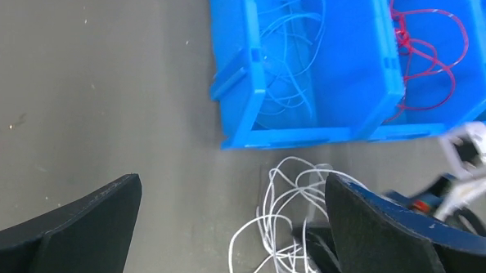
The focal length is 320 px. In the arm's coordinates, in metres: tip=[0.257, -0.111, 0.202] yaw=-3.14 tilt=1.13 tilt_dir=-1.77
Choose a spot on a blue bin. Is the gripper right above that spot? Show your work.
Blue bin: pixel (288, 91)
Where the gripper would land: (161, 197)
Error right in the picture ≈ 0.146 m
Error up in the picture ≈ 0.130 m
Picture right, in the arm's axes = (cos(yaw), sin(yaw)) = (cos(-3.14), sin(-3.14)) = (-1.000, -0.002)
Picture up, in the arm's axes = (-sin(yaw), cos(yaw)) = (0.002, -1.000)
Move = error right × picture right + error up × picture up = 0.146 × (-1.000, -0.002) + 0.130 × (0.002, -1.000) = (-0.146, -0.130) m
Goal = tip + move = (0.257, -0.111) + (-0.146, -0.130) = (0.111, -0.241) m
Distance to move = √((-0.146)² + (-0.130)²) = 0.195 m
Lined up (within 0.02 m)? 0.195 ≥ 0.02, so no
